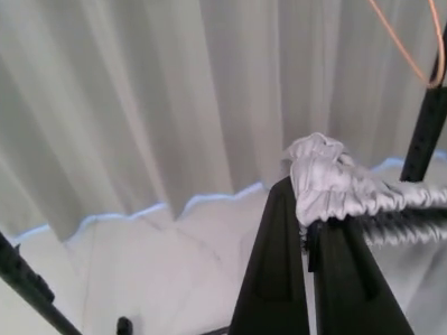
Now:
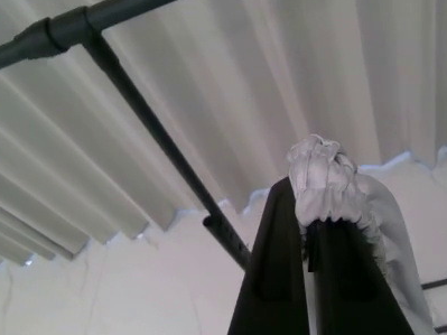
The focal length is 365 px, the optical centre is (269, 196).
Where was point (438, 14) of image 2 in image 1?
[281, 37]
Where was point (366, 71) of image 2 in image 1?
[214, 85]
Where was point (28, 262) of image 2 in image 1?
out of view
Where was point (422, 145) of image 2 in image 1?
[273, 175]
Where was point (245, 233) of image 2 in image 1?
[67, 264]
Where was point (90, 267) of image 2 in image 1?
out of view
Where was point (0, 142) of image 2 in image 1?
out of view
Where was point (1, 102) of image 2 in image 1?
out of view
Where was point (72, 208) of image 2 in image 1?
out of view
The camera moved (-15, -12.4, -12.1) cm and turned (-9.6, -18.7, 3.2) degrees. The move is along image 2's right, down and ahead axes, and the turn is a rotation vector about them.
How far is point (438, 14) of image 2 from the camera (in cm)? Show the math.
Same point in image 1: (281, 37)
Lens distortion: small
Without the rotation = (281, 37) rotated by (9.6, 18.7, -3.2) degrees = (401, -61)
Parallax in y = -61 - 14 = -75 px
Pixels from centre = -61 - 196 = -257 px
Depth = (focal length * move down - pixels from centre * move ahead) / parallax = (365 * (-12.4) - (-257) * (-12.1)) / (-75) = (-4526 - 3109.7) / (-75) = -7635.7 / (-75) = 101.8 cm
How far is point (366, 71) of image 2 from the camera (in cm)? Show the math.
Same point in image 1: (214, 85)
Lens distortion: small
Without the rotation = (214, 85) rotated by (9.6, 18.7, -3.2) degrees = (326, 13)
Parallax in y = 13 - 71 = -58 px
Pixels from centre = 13 - 196 = -183 px
Depth = (focal length * move down - pixels from centre * move ahead) / parallax = (365 * (-12.4) - (-183) * (-12.1)) / (-58) = (-4526 - 2214.3) / (-58) = -6740.3 / (-58) = 116.2 cm
